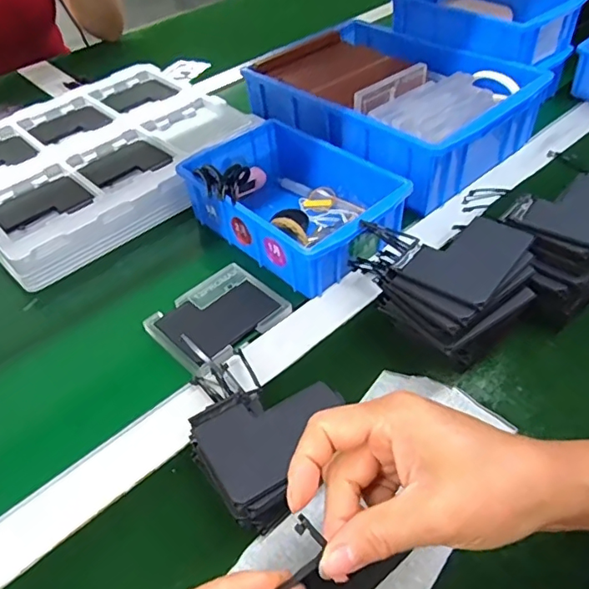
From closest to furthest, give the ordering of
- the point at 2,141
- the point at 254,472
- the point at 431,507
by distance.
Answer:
the point at 431,507 → the point at 254,472 → the point at 2,141

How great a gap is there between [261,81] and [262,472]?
18.15 inches

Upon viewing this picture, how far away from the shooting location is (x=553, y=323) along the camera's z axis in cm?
42.5

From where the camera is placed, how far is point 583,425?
373 mm

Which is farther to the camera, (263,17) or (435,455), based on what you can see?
(263,17)

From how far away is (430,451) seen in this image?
23.2cm

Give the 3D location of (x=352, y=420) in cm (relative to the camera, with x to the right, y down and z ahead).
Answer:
(2.7, 5.8, 24.7)

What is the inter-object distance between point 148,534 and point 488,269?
0.289 meters

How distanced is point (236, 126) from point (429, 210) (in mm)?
253

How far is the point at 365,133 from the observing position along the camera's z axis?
0.536m

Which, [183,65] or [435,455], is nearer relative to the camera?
[435,455]

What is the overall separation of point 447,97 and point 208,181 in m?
0.266

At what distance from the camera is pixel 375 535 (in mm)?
230

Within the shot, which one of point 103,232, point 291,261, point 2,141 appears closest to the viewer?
point 291,261

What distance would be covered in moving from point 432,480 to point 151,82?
2.208ft

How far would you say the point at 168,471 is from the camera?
36.1 centimetres

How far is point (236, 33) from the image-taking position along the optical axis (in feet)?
3.646

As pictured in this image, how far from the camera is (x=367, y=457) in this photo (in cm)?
25.8

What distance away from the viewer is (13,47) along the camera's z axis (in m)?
0.894

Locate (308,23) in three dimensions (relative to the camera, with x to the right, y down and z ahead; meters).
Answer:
(0.028, -0.547, 1.080)

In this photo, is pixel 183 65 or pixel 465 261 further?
pixel 183 65

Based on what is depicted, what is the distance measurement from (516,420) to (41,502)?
0.326 meters

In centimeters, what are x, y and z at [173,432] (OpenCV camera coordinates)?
(-8.6, 9.8, 38.0)
